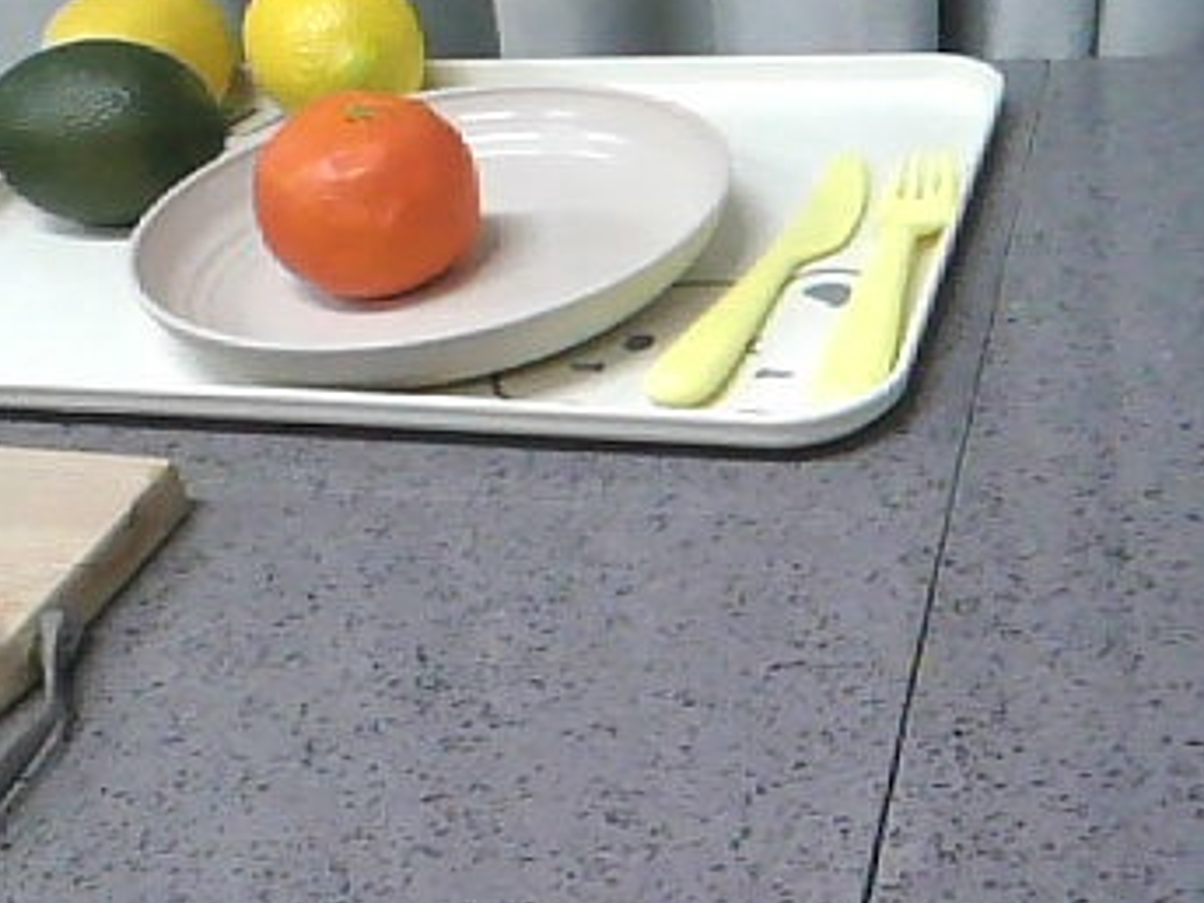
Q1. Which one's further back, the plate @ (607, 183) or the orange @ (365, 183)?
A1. The more distant is the plate.

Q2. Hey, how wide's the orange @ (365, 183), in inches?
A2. Around 2.6 in, I'd say.

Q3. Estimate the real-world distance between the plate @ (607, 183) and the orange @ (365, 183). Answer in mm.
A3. Best guess: 110 mm.

